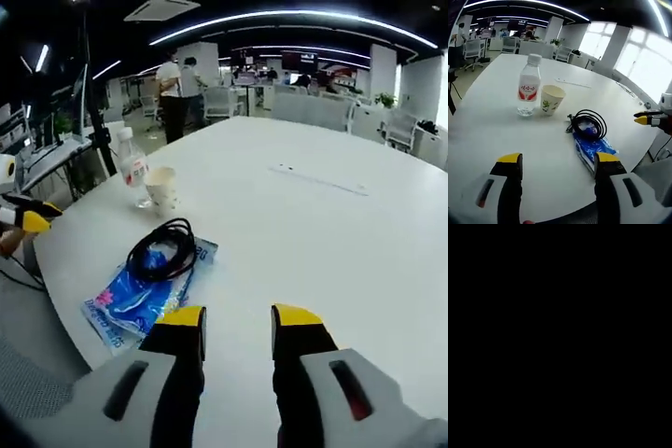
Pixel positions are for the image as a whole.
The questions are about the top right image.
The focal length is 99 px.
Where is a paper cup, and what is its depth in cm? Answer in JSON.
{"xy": [551, 100], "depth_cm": 27.5}
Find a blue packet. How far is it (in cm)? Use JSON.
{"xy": [591, 150], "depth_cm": 24.2}
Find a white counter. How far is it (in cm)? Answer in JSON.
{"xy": [499, 126], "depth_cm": 22.7}
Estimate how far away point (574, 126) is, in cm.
28.0
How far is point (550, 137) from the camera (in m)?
0.257
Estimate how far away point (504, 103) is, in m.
0.291
